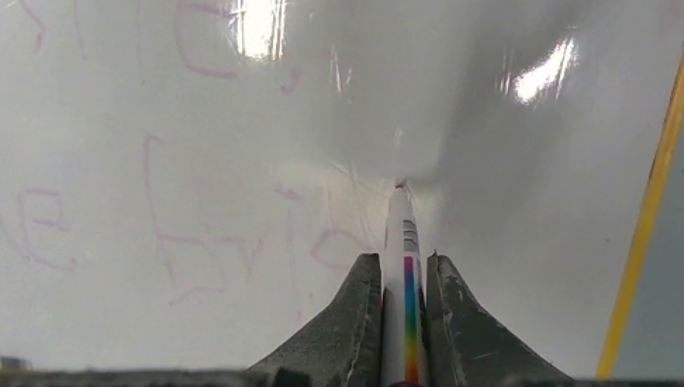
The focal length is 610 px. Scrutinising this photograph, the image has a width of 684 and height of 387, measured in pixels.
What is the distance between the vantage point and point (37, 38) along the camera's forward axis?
0.23 m

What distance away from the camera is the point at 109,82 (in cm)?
22.9

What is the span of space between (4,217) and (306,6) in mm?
149

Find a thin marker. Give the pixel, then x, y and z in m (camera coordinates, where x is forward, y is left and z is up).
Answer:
(407,318), at (0.112, -0.012, -0.023)

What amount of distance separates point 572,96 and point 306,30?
9.7cm

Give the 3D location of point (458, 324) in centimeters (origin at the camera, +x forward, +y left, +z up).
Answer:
(9.7, -1.9, -2.1)

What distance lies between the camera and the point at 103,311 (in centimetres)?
26.7

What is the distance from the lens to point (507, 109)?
0.706 feet

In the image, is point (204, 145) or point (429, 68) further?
point (204, 145)

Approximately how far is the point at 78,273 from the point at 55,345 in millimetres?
40

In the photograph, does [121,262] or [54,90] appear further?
[121,262]

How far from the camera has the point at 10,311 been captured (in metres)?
0.27

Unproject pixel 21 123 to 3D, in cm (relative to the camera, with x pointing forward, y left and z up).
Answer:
(23.9, 11.8, 2.6)

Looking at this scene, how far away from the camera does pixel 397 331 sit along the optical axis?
0.11m

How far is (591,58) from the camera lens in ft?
0.67

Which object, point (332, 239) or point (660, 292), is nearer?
point (332, 239)

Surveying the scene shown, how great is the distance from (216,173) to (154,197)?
2.7 centimetres

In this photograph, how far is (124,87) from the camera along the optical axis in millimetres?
230
